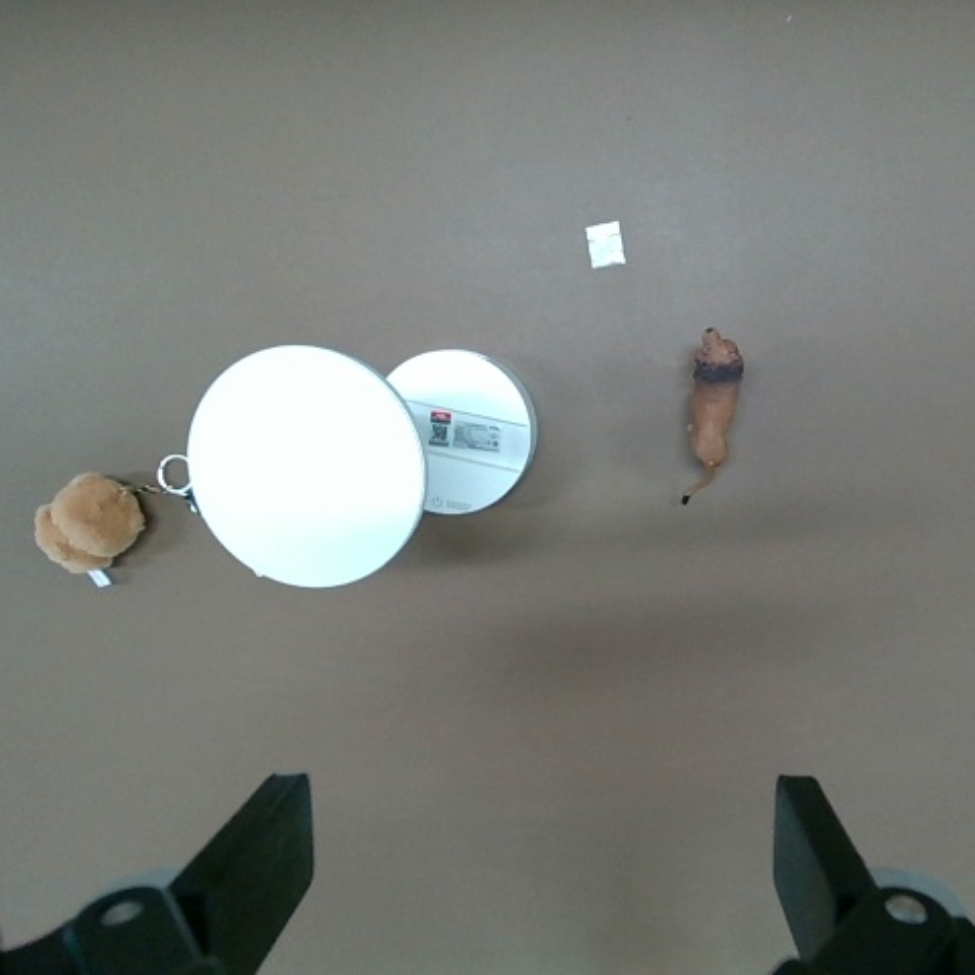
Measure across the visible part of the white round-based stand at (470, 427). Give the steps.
Actual span ≈ 11.1 cm
Opposite edges: (448, 351), (492, 503)
Apparent span = √((492 − 448)² + (503 − 351)²) = 158 px
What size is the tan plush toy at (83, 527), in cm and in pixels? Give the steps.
Actual span ≈ 7.6 cm
Opposite edges: (51, 557), (128, 488)
Apparent span = √((128 − 51)² + (557 − 488)²) = 103 px
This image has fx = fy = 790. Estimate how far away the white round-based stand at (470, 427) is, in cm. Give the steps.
Distance = focal length × actual span ÷ apparent span = 790 × 11.1 ÷ 158 = 55.5 cm
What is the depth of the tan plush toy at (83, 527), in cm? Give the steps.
Distance = focal length × actual span ÷ apparent span = 790 × 7.6 ÷ 103 = 58.3 cm
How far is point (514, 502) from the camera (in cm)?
59.9
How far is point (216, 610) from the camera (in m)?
0.626
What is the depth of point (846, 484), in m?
0.585
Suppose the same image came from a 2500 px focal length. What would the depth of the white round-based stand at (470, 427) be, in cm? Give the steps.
Distance = focal length × actual span ÷ apparent span = 2500 × 11.1 ÷ 158 = 175.6 cm
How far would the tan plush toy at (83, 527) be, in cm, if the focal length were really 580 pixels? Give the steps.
Distance = focal length × actual span ÷ apparent span = 580 × 7.6 ÷ 103 = 42.8 cm
